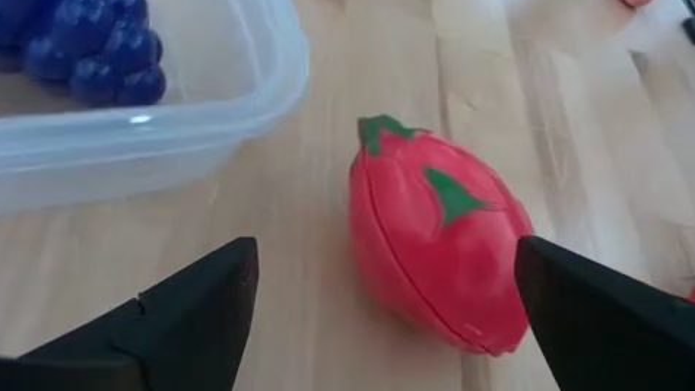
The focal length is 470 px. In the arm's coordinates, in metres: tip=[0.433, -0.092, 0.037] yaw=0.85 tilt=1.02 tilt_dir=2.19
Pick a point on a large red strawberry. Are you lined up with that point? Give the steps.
Large red strawberry: at (440, 256)
Where the gripper would land if lowered vertically: (331, 321)
Error right in the image ~ 0.014 m
Error up in the image ~ 0.005 m
Image right, in the arm's axes = (cos(yaw), sin(yaw)) = (cos(0.85), sin(0.85)) = (0.660, 0.751)
Image up, in the arm's axes = (-sin(yaw), cos(yaw)) = (-0.751, 0.660)
Move = error right * image right + error up * image up = 0.014 * (0.660, 0.751) + 0.005 * (-0.751, 0.660) = (0.005, 0.014) m
New position = tip + move = (0.433, -0.092) + (0.005, 0.014) = (0.438, -0.078) m
Length of the move = sqrt(0.005**2 + 0.014**2) = 0.015 m
Lined up (within 0.02 m)? 0.015 < 0.02, so yes
